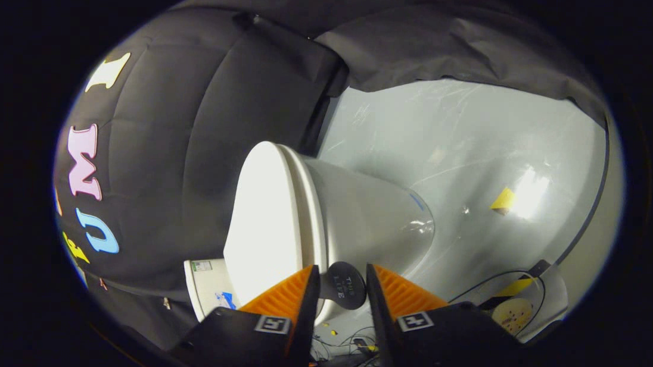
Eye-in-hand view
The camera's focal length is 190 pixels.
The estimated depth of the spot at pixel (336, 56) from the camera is seventy-five centimetres.
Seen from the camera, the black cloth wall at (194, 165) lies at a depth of sixty-seven centimetres.
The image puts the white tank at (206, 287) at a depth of forty-two centimetres.
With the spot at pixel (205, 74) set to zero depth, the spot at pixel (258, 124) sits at twenty-eight centimetres.
